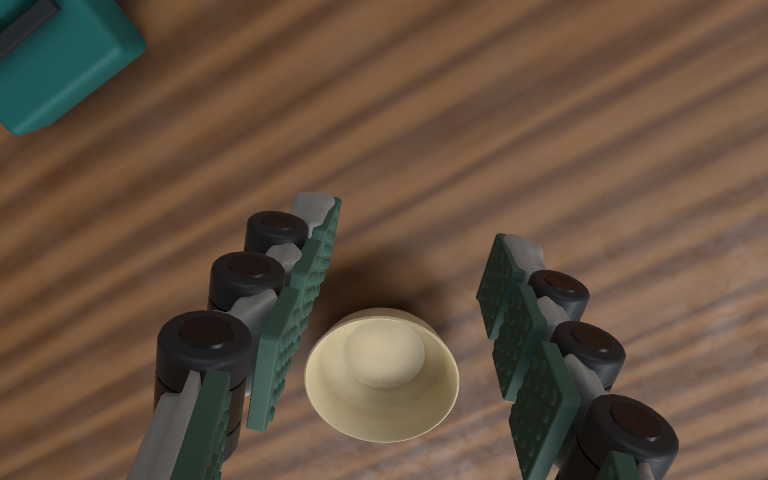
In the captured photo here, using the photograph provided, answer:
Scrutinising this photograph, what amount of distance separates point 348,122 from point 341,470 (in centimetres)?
38.4

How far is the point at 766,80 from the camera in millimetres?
433

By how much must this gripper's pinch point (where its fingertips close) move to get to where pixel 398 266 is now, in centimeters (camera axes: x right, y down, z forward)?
(0.6, 1.4, 36.4)

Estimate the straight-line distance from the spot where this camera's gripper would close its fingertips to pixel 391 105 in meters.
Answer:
0.328

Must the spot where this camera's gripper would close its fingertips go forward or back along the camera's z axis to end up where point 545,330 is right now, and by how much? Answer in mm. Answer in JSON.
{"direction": "back", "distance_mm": 29}

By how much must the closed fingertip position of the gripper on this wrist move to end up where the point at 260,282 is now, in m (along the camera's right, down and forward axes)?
(-0.031, -0.002, -0.040)

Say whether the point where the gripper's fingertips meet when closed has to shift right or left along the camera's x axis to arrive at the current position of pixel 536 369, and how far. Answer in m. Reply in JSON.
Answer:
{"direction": "right", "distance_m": 0.023}

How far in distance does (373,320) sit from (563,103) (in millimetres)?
254

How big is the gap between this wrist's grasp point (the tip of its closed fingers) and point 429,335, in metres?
0.384

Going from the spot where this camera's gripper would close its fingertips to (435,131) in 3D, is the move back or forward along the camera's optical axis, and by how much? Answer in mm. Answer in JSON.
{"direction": "forward", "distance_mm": 312}

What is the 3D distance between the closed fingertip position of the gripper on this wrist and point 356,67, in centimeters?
33.0

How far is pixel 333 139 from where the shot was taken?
46.8 centimetres

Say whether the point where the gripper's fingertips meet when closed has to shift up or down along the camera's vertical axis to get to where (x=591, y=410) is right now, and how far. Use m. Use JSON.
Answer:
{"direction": "down", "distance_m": 0.019}

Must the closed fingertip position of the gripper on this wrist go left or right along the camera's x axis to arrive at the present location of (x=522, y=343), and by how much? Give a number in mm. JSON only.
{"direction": "right", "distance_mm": 23}

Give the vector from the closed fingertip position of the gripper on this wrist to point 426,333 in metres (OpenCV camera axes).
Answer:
(0.033, 0.077, 0.375)

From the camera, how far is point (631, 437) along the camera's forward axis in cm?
9.0

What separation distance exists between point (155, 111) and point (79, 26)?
3.45 inches

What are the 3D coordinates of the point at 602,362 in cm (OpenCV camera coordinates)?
(4.3, 2.4, 11.0)

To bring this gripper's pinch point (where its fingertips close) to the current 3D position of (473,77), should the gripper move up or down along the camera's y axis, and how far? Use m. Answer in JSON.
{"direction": "up", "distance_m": 0.139}

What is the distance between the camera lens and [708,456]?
58.5 centimetres
